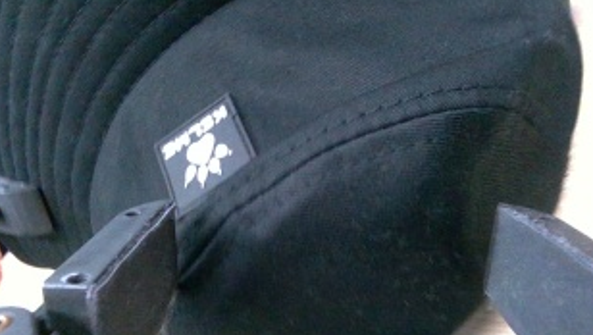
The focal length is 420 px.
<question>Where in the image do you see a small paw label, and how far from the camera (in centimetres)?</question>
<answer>(x=205, y=154), 13 centimeters</answer>
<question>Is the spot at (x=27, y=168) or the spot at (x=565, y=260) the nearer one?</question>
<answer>spot at (x=565, y=260)</answer>
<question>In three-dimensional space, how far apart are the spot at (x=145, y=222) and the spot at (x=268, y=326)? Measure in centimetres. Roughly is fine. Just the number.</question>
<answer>6</answer>
